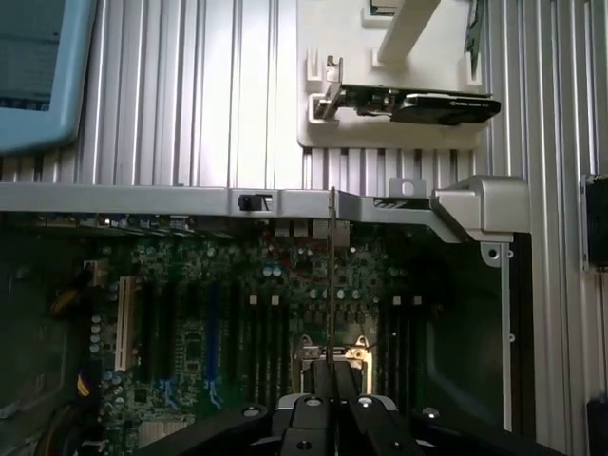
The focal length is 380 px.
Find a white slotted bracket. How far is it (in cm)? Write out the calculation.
Pixel: (338, 28)
Endpoints: (298, 74), (480, 74)
Span in the image = 480 − 298 = 182 px
Physical span ≈ 18.8 cm
Depth = focal length × physical span / span in the image = 380 × 18.8 / 182 = 39.3 cm
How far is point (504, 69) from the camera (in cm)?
42.1
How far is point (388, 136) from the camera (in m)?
0.400
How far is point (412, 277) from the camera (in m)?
0.378
